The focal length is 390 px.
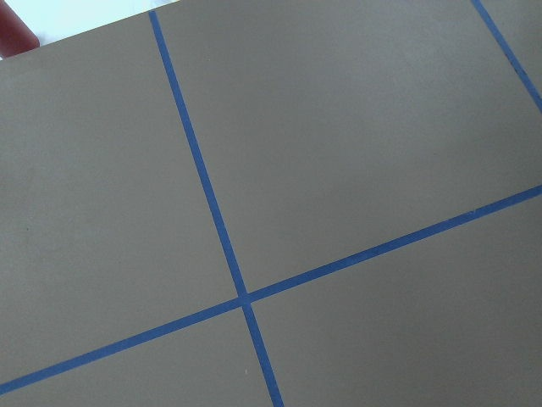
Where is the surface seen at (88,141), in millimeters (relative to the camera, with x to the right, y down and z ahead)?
(-229, -80, 492)

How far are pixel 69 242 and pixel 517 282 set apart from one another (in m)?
0.498

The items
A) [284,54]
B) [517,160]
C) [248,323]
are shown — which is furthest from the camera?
[284,54]

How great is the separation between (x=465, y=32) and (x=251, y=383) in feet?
1.627

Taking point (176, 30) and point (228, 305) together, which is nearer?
point (228, 305)

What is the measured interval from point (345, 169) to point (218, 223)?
0.530 ft

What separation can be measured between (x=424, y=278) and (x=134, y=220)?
0.333 metres

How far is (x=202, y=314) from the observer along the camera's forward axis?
0.427 m

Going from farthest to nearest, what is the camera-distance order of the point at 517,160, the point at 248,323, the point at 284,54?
the point at 284,54 → the point at 517,160 → the point at 248,323

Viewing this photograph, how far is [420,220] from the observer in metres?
0.440

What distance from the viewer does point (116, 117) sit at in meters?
0.499

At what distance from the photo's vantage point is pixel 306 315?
1.378 ft

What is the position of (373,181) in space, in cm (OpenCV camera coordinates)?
(11.9, -2.7, 45.6)

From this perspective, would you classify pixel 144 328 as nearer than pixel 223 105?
Yes

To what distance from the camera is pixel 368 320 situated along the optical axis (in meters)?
0.414

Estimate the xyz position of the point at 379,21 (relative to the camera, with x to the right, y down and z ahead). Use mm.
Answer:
(143, -241, 515)

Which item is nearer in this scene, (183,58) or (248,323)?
(248,323)

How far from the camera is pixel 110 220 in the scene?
1.517ft

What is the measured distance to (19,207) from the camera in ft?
1.554

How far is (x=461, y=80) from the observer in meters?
0.485

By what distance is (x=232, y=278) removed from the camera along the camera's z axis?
43.5 centimetres

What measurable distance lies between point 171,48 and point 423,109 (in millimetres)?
334

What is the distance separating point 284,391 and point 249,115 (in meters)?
0.316
